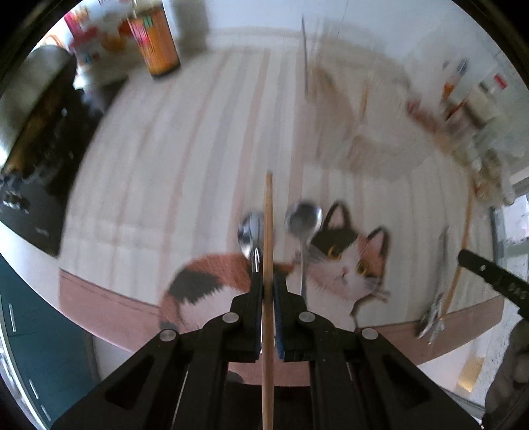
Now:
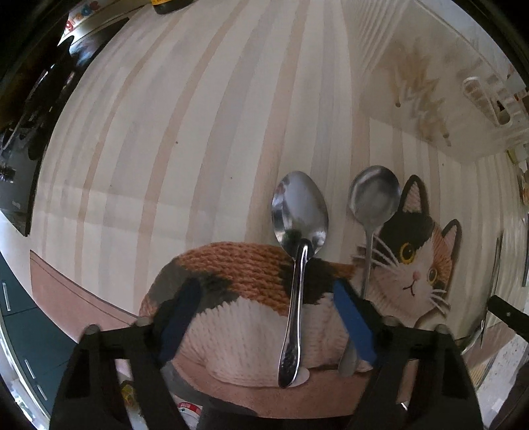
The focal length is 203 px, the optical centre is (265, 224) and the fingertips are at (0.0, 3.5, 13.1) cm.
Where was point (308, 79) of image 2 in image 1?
[262, 145]
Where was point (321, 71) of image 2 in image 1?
[271, 137]
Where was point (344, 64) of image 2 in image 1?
[288, 127]
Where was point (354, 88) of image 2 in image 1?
[295, 144]
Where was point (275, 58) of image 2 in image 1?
[240, 130]
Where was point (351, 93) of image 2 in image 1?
[291, 149]
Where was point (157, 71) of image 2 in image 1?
[162, 139]
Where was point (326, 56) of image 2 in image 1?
[275, 123]
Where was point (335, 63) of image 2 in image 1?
[281, 127]
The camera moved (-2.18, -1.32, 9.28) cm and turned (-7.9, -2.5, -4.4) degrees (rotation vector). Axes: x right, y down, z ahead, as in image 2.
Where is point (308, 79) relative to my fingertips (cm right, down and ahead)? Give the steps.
Same point in image 1: (262, 145)
Lens distortion: too large to triangulate
Estimated depth ~ 13.6 cm
Right of the camera ~ 3.6 cm
Down from the camera ~ -12.2 cm
From the fingertips = (right, down, depth) - fingertips = (3.6, -12.2, 13.6) - (0.0, 3.5, 13.1) = (3.6, -15.7, 0.5) cm
Would closing now pinch that exact spot? no
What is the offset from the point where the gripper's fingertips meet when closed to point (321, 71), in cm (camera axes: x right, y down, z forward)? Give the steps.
Same point in image 1: (271, 137)
Lens distortion: too large to triangulate
Estimated depth ~ 13.7 cm
Right of the camera ~ 5.0 cm
Down from the camera ~ -13.6 cm
From the fingertips = (right, down, depth) - fingertips = (5.0, -13.6, 13.7) - (0.0, 3.5, 13.1) = (5.0, -17.1, 0.6) cm
Would closing now pinch that exact spot? no
